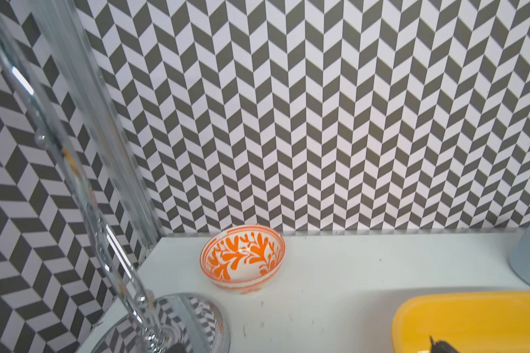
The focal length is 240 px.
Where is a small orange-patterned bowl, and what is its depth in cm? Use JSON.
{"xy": [243, 254], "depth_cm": 38.7}
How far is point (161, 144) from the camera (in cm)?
40.9
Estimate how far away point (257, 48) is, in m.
0.339
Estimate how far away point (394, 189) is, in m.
0.441
